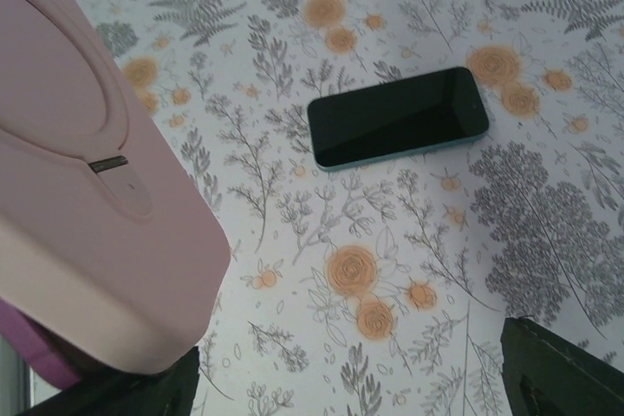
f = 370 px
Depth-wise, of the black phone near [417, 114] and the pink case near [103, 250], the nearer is the pink case.
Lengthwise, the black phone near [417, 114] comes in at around 145 mm.
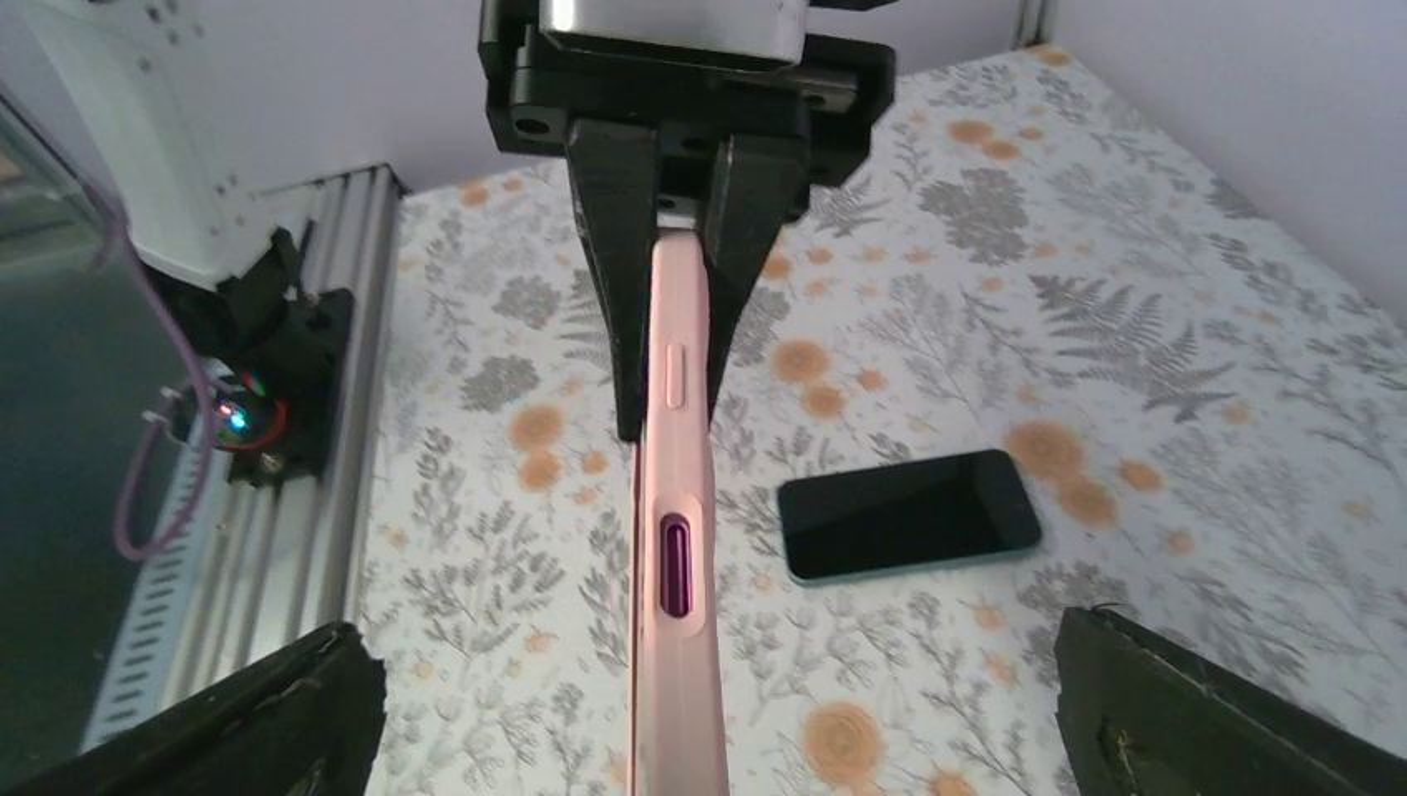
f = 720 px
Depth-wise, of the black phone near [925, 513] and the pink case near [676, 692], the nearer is the pink case.
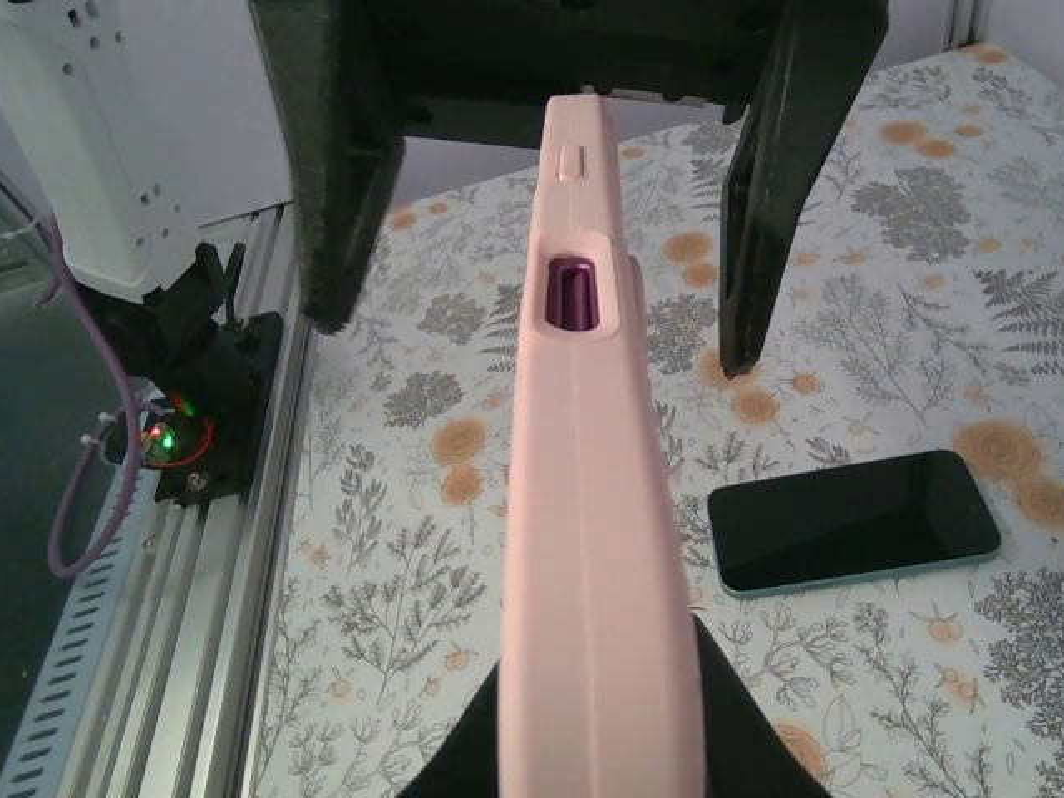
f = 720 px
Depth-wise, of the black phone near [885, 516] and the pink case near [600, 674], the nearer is the pink case.
